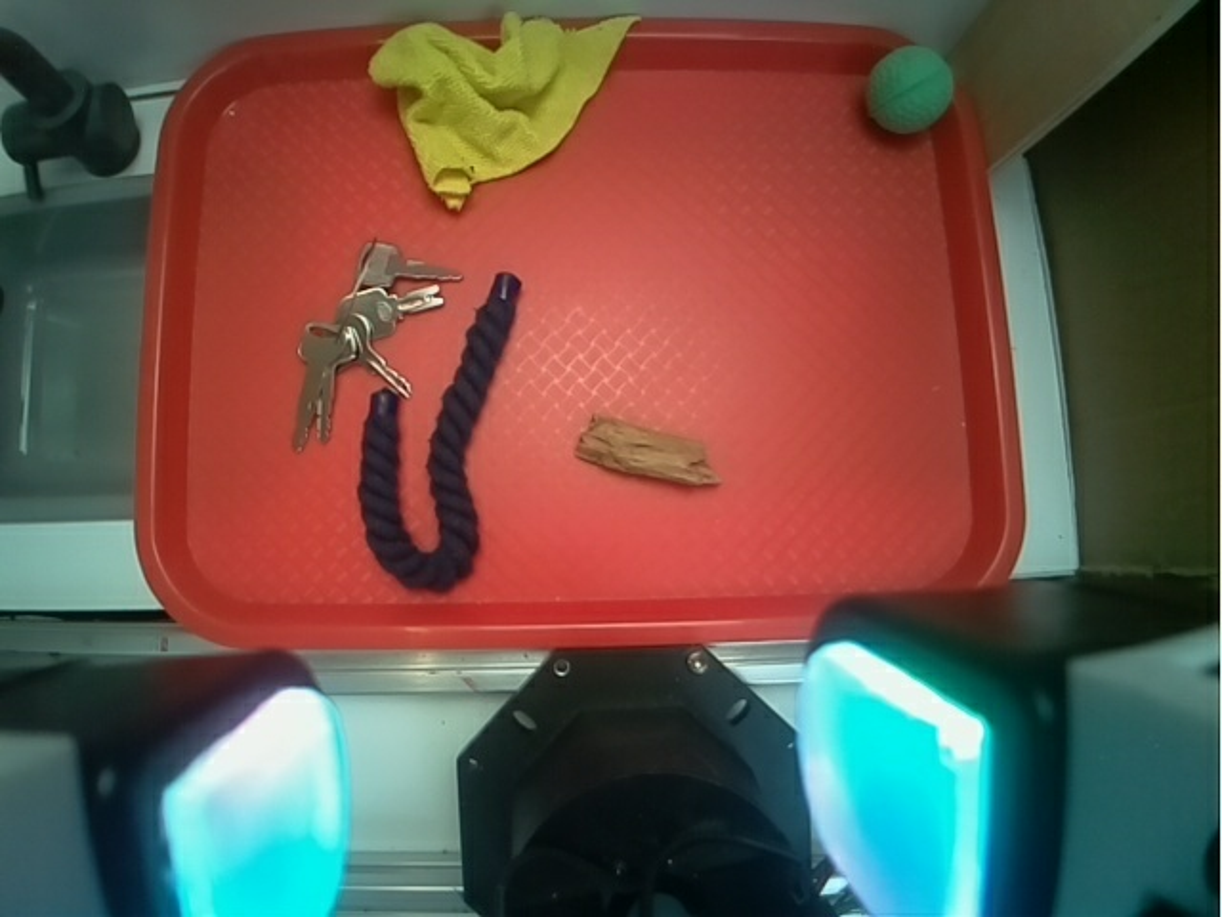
Quick check: width of the whole tray at <764, 287>? Report lengths in centimetres.
23.8
I need the length of the whole tray at <764, 287>. Report lengths in centimetres.
39.7
